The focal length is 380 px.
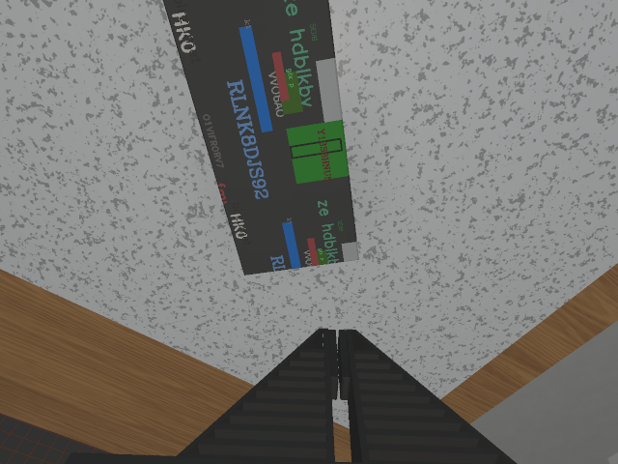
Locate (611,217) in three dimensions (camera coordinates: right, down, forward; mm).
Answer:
(189, -9, 238)

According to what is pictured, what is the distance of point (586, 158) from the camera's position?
0.220 metres

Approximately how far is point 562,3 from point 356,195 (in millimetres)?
136

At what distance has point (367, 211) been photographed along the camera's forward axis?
235 mm

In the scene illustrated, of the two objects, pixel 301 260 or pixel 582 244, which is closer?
pixel 301 260

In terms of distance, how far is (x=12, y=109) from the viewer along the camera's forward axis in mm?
206

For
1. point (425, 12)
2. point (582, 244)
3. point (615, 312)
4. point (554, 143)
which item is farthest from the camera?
point (615, 312)

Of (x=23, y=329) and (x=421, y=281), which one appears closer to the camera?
(x=421, y=281)

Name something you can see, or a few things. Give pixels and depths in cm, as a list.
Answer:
- box (271,126): 18.1 cm

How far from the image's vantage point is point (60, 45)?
191 millimetres

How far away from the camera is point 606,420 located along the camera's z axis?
136.8 cm

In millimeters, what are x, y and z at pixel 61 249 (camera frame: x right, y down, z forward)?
(-161, 12, 248)

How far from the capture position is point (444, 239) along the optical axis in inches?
9.65

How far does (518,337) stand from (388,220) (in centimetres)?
14.5

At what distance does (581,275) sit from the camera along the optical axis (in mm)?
259

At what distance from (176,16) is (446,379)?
0.305 meters

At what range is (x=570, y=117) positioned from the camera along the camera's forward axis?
20.8 centimetres

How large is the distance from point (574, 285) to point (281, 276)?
202 mm
